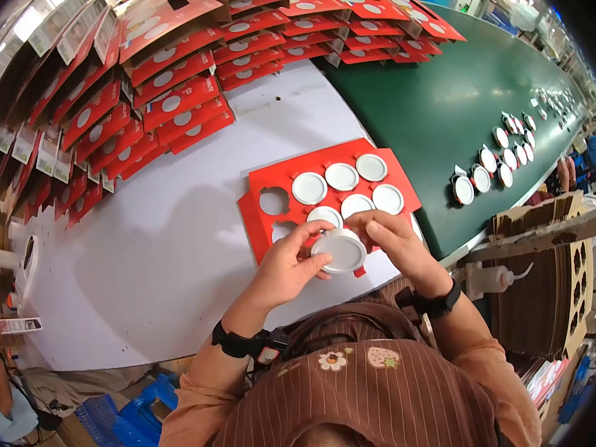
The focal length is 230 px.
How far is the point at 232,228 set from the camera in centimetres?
50.7

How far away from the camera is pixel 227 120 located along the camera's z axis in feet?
1.642

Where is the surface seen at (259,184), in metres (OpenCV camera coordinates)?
(-0.084, -0.086, 0.494)

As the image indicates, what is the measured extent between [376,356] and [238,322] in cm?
17.7

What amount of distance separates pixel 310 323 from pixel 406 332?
0.590 ft

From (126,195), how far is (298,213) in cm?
50.7

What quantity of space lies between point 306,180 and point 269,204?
0.315ft

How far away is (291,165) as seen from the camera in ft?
1.677

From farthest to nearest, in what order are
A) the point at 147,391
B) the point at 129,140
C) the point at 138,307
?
the point at 147,391, the point at 138,307, the point at 129,140

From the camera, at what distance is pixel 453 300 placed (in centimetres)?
26.4

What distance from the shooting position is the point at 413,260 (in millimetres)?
270

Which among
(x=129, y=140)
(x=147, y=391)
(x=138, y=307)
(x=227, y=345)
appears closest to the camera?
(x=227, y=345)

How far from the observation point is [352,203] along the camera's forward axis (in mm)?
474

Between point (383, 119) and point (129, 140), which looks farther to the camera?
point (383, 119)

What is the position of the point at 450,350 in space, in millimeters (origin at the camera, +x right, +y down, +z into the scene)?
(241, 191, 256)

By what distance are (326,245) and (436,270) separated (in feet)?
0.532

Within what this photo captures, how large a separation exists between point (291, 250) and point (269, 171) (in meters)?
0.280

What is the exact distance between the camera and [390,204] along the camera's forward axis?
472 millimetres

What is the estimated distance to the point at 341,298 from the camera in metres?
0.466

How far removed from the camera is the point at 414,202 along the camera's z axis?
0.486 meters

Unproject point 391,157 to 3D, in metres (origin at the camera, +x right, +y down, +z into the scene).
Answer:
(0.231, -0.163, 0.516)

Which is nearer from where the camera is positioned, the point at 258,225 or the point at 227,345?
the point at 227,345

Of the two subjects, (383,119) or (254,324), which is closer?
(254,324)
